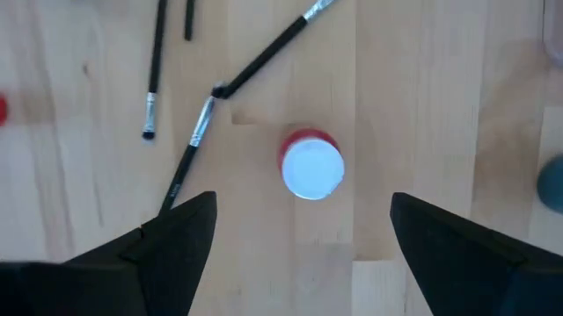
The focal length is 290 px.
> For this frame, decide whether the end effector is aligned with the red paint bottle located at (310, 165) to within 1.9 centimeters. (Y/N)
Y
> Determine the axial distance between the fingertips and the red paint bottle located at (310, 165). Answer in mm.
Roughly 19 millimeters
